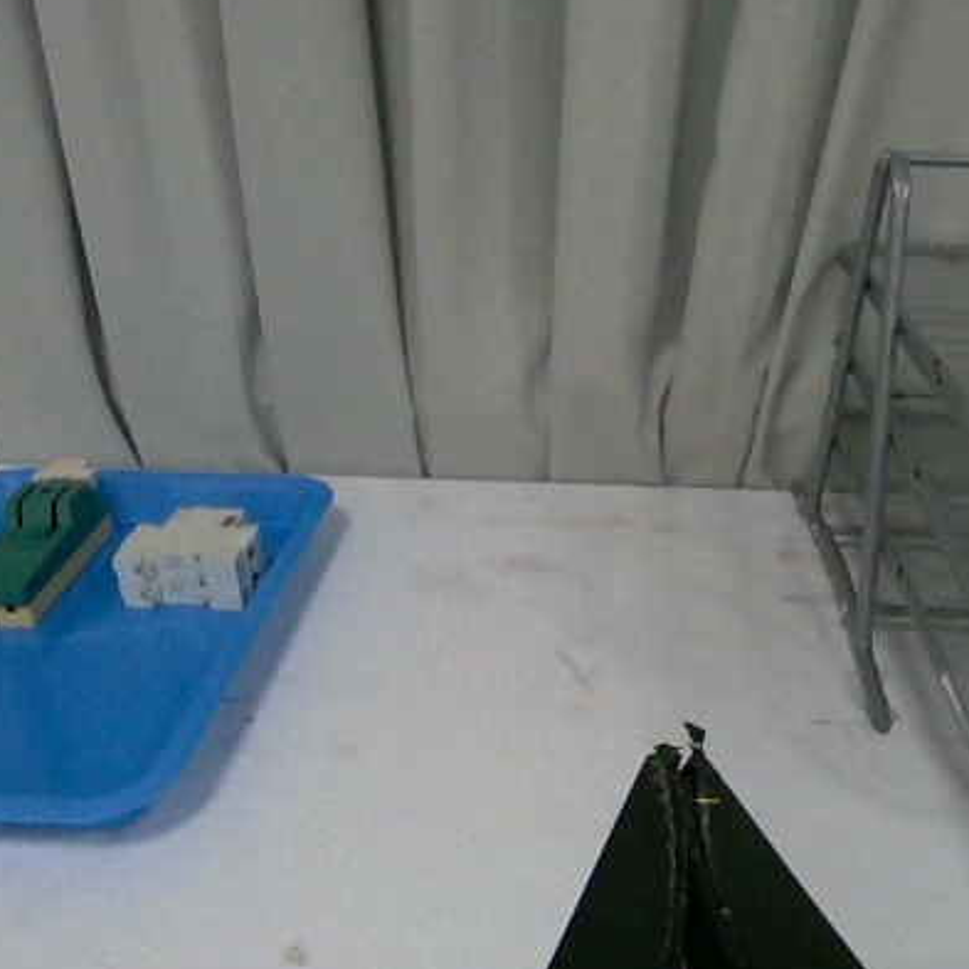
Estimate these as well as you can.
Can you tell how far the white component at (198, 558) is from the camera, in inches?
22.3 inches
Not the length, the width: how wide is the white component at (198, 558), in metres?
0.084 metres
